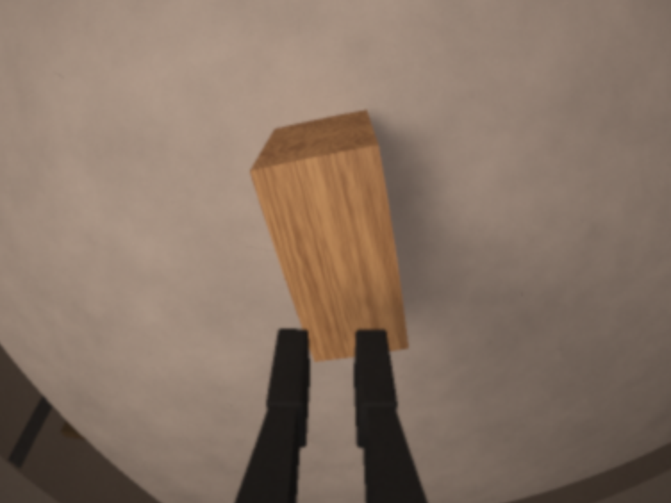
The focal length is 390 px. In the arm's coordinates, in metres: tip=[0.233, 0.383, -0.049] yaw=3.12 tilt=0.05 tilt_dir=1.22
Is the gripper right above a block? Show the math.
Block: at (332, 230)
Going straight down, the gripper lands at: (334, 265)
Offset right in the picture ≈ 0.000 m
Offset up in the picture ≈ 0.014 m
Picture right, in the arm's axes = (cos(yaw), sin(yaw)) = (cos(3.12), sin(3.12)) = (-1.000, 0.022)
Picture up, in the arm's axes = (-sin(yaw), cos(yaw)) = (-0.022, -1.000)
Move = offset right * picture right + offset up * picture up = 0.000 * (-1.000, 0.022) + 0.014 * (-0.022, -1.000) = (0.000, -0.014) m
New position = tip + move = (0.233, 0.383) + (0.000, -0.014) = (0.233, 0.369) m
Distance to move = sqrt(0.000^2 + (-0.014)^2) = 0.014 m
Lined up (within 0.02 m)? 0.014 < 0.02, so yes
